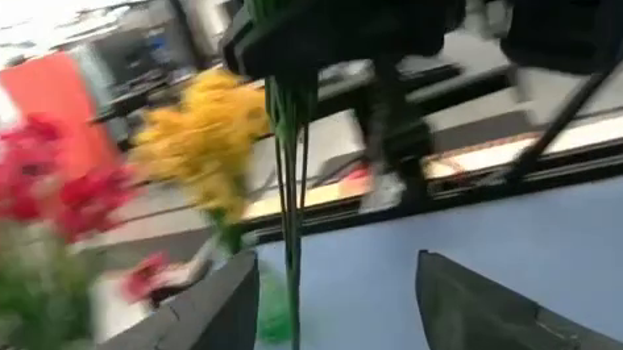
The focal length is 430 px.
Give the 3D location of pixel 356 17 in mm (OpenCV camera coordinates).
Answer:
(15, -53, 147)

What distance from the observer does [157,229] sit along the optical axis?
3.549 meters

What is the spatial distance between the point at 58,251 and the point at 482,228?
50.5 centimetres

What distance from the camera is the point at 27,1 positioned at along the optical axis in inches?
158.01

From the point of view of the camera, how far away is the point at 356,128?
109.1 centimetres

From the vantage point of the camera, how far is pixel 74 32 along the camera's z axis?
13.475ft

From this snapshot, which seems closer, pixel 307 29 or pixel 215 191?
pixel 307 29

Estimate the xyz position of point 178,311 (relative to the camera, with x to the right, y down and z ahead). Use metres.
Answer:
(-0.022, 0.023, 0.070)

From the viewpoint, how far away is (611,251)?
0.463 m

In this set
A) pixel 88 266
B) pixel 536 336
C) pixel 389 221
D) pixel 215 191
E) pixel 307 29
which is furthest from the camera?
pixel 389 221

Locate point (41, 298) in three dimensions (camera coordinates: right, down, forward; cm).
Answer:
(-18.3, 8.3, 27.7)

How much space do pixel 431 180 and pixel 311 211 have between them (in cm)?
21.9

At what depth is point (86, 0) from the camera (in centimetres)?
401.6

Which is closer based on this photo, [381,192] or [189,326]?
[189,326]

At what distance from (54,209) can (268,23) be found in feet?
0.679

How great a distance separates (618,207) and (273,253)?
0.485 meters

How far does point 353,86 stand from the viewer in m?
1.027

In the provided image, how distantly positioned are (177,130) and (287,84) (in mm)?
233

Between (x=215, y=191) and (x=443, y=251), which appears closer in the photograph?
(x=215, y=191)

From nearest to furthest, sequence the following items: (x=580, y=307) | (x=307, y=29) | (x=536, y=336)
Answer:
1. (x=536, y=336)
2. (x=307, y=29)
3. (x=580, y=307)

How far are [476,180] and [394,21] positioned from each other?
0.555 meters

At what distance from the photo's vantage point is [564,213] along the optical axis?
54.7cm

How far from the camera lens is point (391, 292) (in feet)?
1.724
